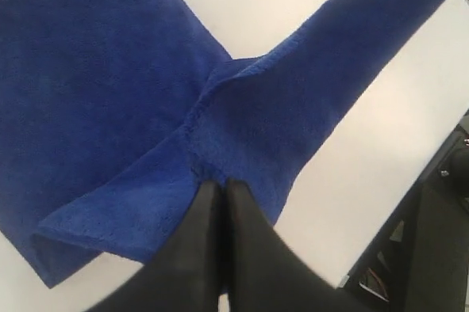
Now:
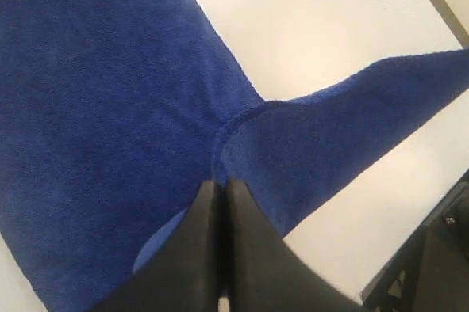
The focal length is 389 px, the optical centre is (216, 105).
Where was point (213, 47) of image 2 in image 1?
[200, 44]
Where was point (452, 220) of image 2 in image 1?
[446, 173]
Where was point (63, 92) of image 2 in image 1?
[62, 118]
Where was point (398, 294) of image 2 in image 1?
[399, 240]
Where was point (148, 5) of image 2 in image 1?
[130, 9]
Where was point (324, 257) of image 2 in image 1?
[327, 229]
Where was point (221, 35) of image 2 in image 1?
[207, 26]
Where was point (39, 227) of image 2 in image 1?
[64, 251]
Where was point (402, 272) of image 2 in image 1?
[401, 222]
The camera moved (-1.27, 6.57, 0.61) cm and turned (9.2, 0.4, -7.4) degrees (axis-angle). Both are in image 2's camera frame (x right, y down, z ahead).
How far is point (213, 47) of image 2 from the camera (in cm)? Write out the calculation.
Match in image 1: (200, 44)
Lens distortion: small
Without the rotation = (200, 44) rotated by (-9.2, -0.4, 7.4) degrees = (201, 105)
Disparity in y = 105 - 47 = 58 px
Pixels from centre = 105 - 105 = 0 px
Depth = (focal length * move down - pixels from centre * move ahead) / disparity = (389 * 6.57 - 0 * 0.61) / 58 = (2555.73 - 0) / 58 = 2555.73 / 58 = 44.1 cm
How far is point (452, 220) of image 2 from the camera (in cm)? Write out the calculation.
Match in image 1: (446, 173)
Lens distortion: small
Without the rotation = (446, 173) rotated by (-9.2, -0.4, 7.4) degrees = (438, 270)
Disparity in y = 270 - 220 = 50 px
Pixels from centre = 270 - 105 = 165 px
Depth = (focal length * move down - pixels from centre * move ahead) / disparity = (389 * 6.57 - 165 * 0.61) / 50 = (2555.73 - 100.65) / 50 = 2455.08 / 50 = 49.1 cm
